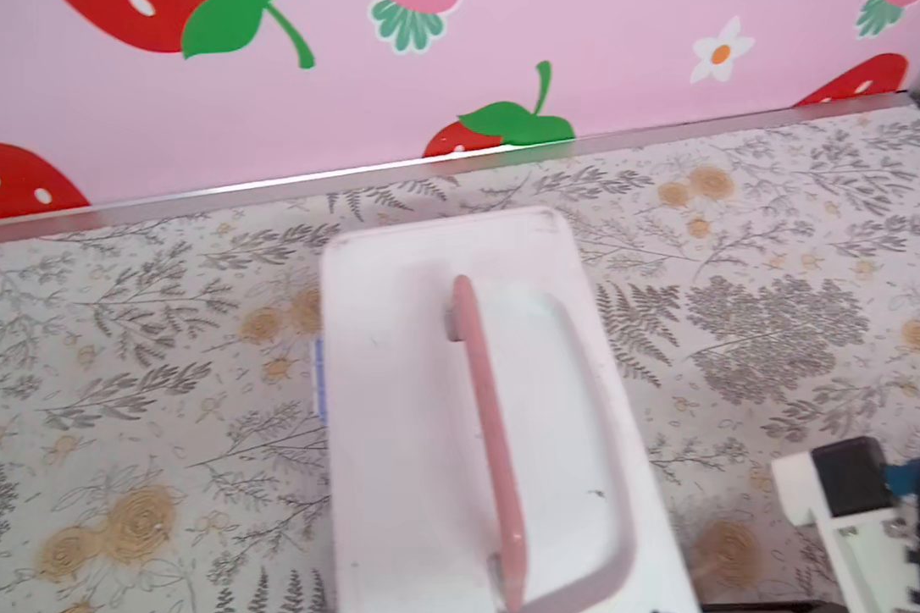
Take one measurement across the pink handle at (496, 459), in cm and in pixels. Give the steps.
Real span ≈ 13.6 cm
Endpoints: (463, 275), (522, 603)
Span in pixels = √((522 - 463)² + (603 - 275)²) = 333 px
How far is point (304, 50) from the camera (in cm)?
43.4
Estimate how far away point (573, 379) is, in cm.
27.0
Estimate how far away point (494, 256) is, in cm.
30.1
